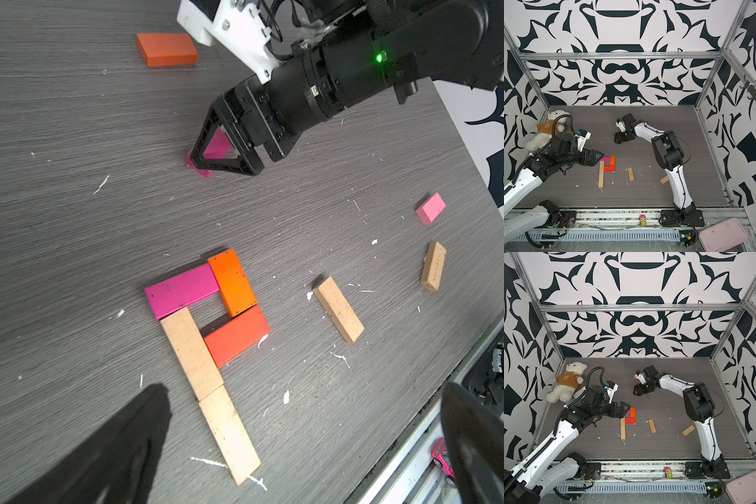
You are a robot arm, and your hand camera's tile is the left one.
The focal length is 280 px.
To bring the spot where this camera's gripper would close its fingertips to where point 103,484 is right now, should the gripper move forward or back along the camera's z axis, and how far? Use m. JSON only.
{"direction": "back", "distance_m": 0.019}

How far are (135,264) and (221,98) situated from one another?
162 millimetres

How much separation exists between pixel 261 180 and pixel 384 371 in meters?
0.277

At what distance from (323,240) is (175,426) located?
0.244 metres

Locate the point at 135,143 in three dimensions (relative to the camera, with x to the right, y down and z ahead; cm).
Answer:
(-11.8, -10.8, 31.8)

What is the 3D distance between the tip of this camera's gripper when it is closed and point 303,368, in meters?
0.230

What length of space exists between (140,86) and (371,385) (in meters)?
0.426

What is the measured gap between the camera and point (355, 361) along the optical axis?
1.089 ft

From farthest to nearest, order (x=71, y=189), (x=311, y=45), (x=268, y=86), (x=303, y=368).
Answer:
(x=303, y=368), (x=71, y=189), (x=268, y=86), (x=311, y=45)

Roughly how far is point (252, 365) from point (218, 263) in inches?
4.06

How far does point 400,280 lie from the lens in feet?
1.270

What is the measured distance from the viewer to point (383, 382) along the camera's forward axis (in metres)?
0.337

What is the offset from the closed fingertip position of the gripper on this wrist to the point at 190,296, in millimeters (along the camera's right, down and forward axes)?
(-71, -9, 184)

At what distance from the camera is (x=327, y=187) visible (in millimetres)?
388

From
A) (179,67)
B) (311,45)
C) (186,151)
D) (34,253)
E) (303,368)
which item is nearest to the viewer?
(311,45)

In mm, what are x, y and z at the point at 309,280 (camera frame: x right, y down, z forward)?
(73, 32, 341)

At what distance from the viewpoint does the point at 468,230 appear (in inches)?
18.59

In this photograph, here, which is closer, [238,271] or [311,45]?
[311,45]

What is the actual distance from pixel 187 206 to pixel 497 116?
0.682 m

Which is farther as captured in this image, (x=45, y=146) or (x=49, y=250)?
(x=45, y=146)

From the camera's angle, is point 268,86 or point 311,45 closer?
point 311,45

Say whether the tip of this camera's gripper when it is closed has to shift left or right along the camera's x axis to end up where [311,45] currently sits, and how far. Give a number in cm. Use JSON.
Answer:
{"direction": "right", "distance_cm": 3.1}

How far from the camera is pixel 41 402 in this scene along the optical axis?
244 millimetres

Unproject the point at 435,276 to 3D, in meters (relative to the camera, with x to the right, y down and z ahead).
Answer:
(0.284, 0.036, 0.396)

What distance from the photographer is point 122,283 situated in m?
0.280

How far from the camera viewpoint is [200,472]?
260 millimetres

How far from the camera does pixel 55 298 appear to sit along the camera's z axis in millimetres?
263
